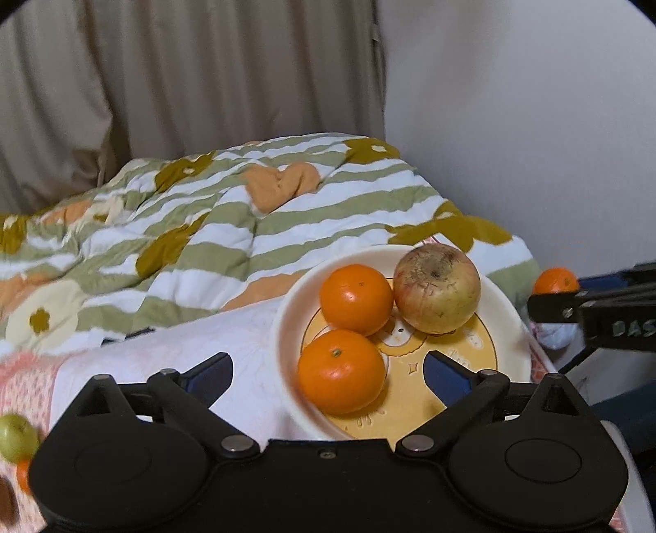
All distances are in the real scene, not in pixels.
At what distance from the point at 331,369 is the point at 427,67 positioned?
1003mm

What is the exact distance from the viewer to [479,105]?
2.106 ft

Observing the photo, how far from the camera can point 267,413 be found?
0.685 feet

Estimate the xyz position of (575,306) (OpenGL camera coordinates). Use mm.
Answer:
(124, -10, -117)

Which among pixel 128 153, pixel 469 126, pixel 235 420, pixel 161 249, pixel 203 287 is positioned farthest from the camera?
pixel 128 153

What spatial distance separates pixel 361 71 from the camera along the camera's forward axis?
104.0cm

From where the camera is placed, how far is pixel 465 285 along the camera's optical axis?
20.6 centimetres

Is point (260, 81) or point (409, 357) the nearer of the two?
point (409, 357)

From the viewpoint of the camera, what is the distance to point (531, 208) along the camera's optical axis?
612mm

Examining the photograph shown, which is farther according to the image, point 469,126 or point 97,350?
point 469,126

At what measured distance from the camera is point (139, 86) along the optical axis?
81.4 centimetres

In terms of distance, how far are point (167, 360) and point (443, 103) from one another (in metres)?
0.96

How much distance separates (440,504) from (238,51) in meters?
1.30

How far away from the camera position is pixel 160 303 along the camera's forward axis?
0.47 m

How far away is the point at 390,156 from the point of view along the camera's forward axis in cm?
89.9

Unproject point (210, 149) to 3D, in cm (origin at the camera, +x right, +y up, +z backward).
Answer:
(-50.7, 58.9, -115.3)

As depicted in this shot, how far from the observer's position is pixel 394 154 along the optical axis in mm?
931

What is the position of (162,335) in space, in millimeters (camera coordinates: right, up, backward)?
(-165, -49, -270)

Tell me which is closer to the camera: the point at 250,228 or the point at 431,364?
the point at 431,364

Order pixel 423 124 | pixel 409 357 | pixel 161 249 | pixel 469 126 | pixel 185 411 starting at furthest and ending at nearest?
pixel 423 124 > pixel 469 126 > pixel 161 249 > pixel 409 357 > pixel 185 411

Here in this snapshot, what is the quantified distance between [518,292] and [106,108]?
4.372 ft

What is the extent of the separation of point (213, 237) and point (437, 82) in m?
0.80

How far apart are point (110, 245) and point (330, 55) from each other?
3.557ft
